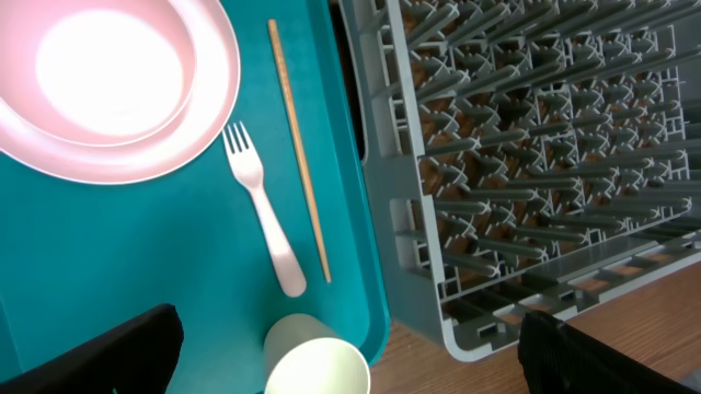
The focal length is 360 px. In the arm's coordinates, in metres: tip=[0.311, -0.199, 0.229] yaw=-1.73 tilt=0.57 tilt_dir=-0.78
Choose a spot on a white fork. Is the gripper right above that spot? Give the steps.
White fork: at (244, 160)
Going straight down, the gripper lands at: (256, 235)
Error right in the image ≈ -0.011 m
Error up in the image ≈ 0.065 m
Image right, in the arm's axes = (cos(yaw), sin(yaw)) = (cos(-1.73), sin(-1.73)) = (-0.159, -0.987)
Image up, in the arm's axes = (-sin(yaw), cos(yaw)) = (0.987, -0.159)
Move = error right × image right + error up × image up = -0.011 × (-0.159, -0.987) + 0.065 × (0.987, -0.159) = (0.066, 0.001) m
New position = tip + move = (0.311, -0.199) + (0.066, 0.001) = (0.377, -0.198) m
Distance to move = √(0.066² + 0.001²) = 0.066 m
Lined up (within 0.02 m)? 0.066 ≥ 0.02, so no
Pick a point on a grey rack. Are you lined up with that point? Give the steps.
Grey rack: at (515, 116)
Going straight down, the gripper lands at: (256, 235)
Error right in the image ≈ 0.271 m
Error up in the image ≈ 0.124 m
Image right, in the arm's axes = (cos(yaw), sin(yaw)) = (cos(-1.73), sin(-1.73)) = (-0.159, -0.987)
Image up, in the arm's axes = (-sin(yaw), cos(yaw)) = (0.987, -0.159)
Move = error right × image right + error up × image up = 0.271 × (-0.159, -0.987) + 0.124 × (0.987, -0.159) = (0.079, -0.287) m
New position = tip + move = (0.311, -0.199) + (0.079, -0.287) = (0.390, -0.486) m
Distance to move = √(0.079² + (-0.287)²) = 0.298 m
Lined up (within 0.02 m)? 0.298 ≥ 0.02, so no
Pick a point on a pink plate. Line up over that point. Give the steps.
Pink plate: at (117, 164)
Going straight down, the gripper lands at: (256, 235)
Error right in the image ≈ -0.104 m
Error up in the image ≈ 0.057 m
Image right, in the arm's axes = (cos(yaw), sin(yaw)) = (cos(-1.73), sin(-1.73)) = (-0.159, -0.987)
Image up, in the arm's axes = (-sin(yaw), cos(yaw)) = (0.987, -0.159)
Move = error right × image right + error up × image up = -0.104 × (-0.159, -0.987) + 0.057 × (0.987, -0.159) = (0.073, 0.094) m
New position = tip + move = (0.311, -0.199) + (0.073, 0.094) = (0.384, -0.105) m
Distance to move = √(0.073² + 0.094²) = 0.119 m
Lined up already (within 0.02 m)? 0.119 ≥ 0.02, so no
